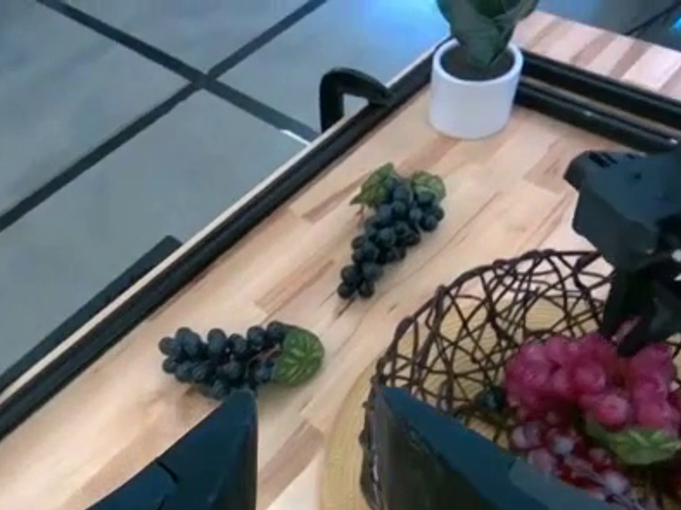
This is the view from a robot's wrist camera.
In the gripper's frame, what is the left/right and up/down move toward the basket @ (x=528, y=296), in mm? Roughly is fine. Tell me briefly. The gripper should go 199mm to the right and 80mm down.
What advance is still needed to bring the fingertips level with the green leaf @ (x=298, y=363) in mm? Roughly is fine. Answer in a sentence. The remaining forward travel before the fingers are even with the green leaf @ (x=298, y=363) is 345mm.
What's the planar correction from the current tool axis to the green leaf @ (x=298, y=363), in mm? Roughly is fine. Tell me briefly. Shift 19mm to the right and 148mm down.
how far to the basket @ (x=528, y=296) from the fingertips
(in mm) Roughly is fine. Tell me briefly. Straight-line range from the fingertips to the basket: 389mm.
